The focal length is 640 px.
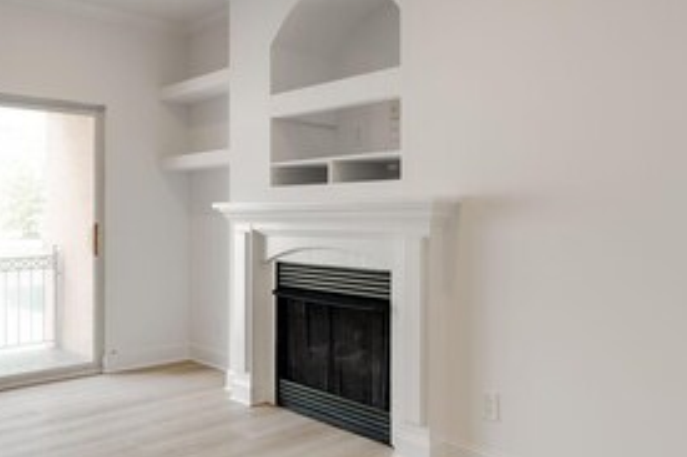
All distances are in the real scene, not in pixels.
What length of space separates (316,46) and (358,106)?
70 centimetres

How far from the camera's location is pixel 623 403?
2650 mm

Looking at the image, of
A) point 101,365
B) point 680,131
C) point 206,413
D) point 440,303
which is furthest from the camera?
point 101,365

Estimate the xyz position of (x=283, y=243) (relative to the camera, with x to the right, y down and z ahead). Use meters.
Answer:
(-0.40, 0.09, 4.07)

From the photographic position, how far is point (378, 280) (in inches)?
140

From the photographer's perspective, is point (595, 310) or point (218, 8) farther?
point (218, 8)

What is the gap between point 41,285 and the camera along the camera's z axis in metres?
5.10

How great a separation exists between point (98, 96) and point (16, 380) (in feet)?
7.38

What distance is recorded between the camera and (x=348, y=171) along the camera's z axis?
12.9ft

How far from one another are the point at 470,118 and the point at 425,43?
0.50 metres

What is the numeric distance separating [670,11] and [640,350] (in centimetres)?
132

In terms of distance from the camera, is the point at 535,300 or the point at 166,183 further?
the point at 166,183

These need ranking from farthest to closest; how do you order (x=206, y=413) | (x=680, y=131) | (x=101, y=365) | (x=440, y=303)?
(x=101, y=365) > (x=206, y=413) > (x=440, y=303) > (x=680, y=131)

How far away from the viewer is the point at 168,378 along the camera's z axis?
16.0ft

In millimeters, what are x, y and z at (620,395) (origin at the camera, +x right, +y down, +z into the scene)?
(1099, 666, 2655)

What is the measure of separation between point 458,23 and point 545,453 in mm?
2043

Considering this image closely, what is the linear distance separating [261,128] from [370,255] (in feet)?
4.51

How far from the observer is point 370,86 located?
11.9ft

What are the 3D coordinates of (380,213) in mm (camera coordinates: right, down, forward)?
(181, -85, 3348)

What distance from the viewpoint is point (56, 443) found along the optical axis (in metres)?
3.43

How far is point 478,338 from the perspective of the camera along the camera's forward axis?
312cm

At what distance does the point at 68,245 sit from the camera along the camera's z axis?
5117mm

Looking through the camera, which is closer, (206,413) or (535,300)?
(535,300)
